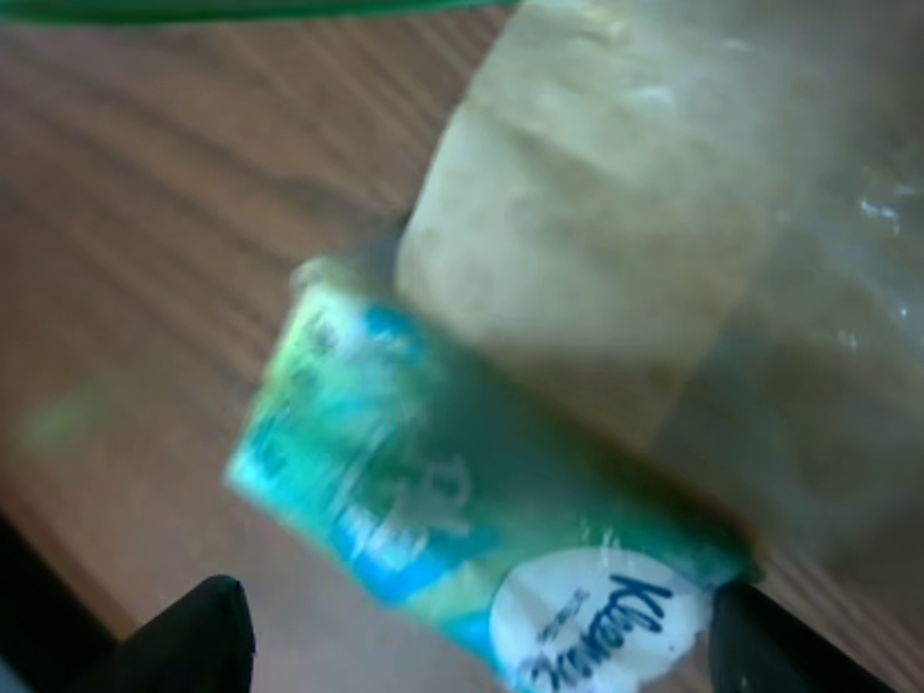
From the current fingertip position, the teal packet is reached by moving 0.2 cm to the right, 0.3 cm up and 1.3 cm forward.
